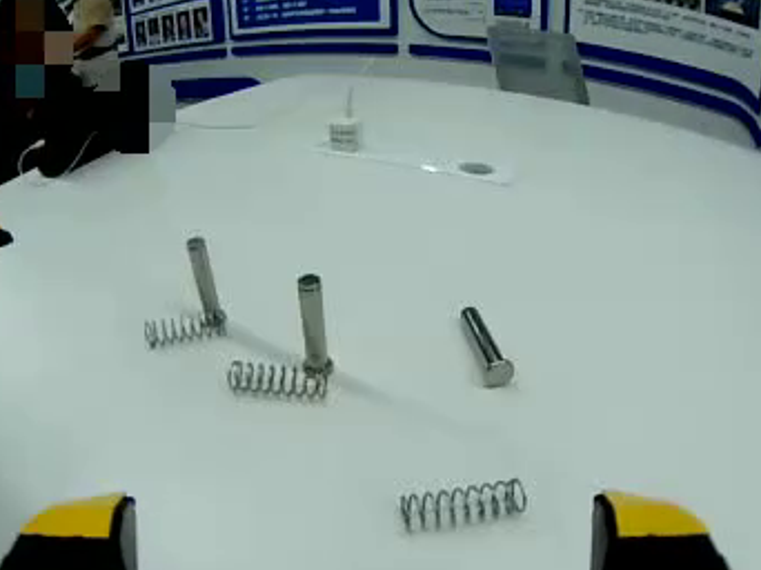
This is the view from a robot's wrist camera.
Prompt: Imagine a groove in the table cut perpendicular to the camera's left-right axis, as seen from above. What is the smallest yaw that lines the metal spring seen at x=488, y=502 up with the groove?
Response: 87 degrees

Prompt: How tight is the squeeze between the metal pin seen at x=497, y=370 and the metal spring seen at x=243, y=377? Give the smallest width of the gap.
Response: 81 millimeters

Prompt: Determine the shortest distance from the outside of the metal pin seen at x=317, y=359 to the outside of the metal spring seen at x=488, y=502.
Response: 87 millimeters

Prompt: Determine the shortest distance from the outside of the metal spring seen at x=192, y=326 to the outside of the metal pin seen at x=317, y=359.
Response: 66 millimeters

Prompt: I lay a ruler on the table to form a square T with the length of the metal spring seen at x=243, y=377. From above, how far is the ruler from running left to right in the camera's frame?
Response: 89 degrees

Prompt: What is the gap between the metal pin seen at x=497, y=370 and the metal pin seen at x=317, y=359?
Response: 76 millimeters

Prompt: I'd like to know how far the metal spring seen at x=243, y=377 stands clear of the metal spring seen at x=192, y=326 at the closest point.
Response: 43 millimeters

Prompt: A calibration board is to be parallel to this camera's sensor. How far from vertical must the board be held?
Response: 33 degrees

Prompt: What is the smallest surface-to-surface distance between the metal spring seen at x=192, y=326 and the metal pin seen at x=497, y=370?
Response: 147 millimeters

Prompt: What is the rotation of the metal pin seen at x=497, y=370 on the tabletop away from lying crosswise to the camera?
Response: 76 degrees

